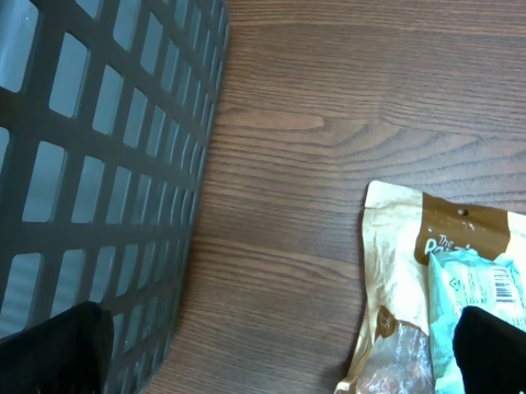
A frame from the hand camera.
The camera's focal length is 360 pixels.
(1) Give me the range from the camera to the dark basket located at [57, 164]. Measure in metres.
Solution: 0.115
(2) Is the target, the dark basket located at [57, 164], left or right of where the fingers are?
Solution: left
(3) Measure how far the dark basket located at [57, 164] sits above or below the gripper's centerline in the wrist view. Measure in metres.
Solution: 0.031 up
